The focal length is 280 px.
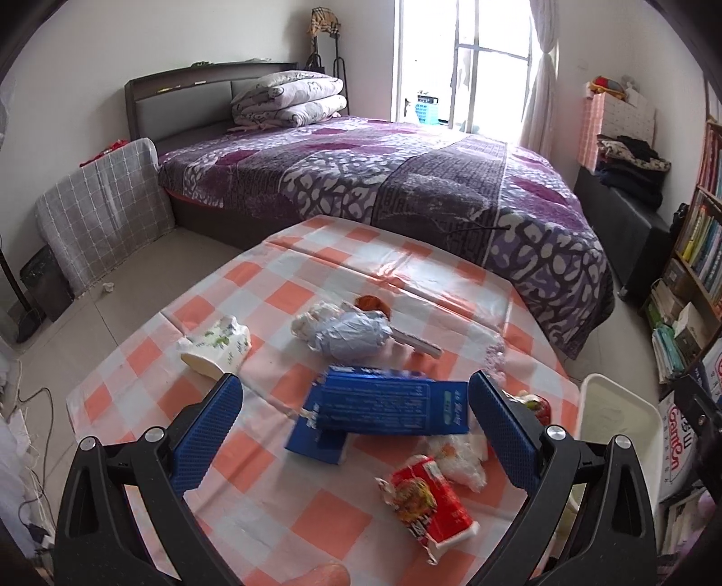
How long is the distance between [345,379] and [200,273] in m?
0.885

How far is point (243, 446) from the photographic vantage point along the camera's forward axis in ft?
0.808

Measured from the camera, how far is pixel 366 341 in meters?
0.309

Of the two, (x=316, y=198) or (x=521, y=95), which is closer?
(x=316, y=198)

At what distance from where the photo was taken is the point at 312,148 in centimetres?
83.6

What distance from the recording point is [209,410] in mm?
80

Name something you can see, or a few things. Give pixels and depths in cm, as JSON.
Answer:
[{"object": "blue carton", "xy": [388, 405], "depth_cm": 24.0}]

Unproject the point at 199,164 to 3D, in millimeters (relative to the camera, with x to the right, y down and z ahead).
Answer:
(-612, -526, 875)

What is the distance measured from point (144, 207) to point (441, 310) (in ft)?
4.433

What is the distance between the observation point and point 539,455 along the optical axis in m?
0.057

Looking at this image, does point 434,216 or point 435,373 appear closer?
point 435,373

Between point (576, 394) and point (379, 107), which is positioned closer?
point (576, 394)

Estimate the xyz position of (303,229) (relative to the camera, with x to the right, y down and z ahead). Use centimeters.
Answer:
(-11.1, -14.8, 57.7)

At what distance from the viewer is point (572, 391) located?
29.0 cm

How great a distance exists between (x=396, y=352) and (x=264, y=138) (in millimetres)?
1335

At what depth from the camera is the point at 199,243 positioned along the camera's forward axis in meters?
1.067

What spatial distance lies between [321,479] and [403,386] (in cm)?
12.4

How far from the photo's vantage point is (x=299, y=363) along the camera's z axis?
1.087 feet
